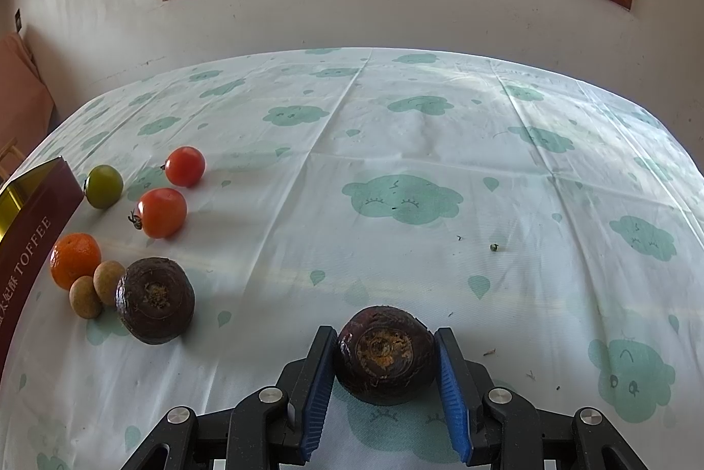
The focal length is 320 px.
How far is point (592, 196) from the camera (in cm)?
19.7
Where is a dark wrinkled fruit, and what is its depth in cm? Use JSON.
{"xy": [385, 358], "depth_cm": 10.2}
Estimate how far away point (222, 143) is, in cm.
23.8
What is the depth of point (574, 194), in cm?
19.6
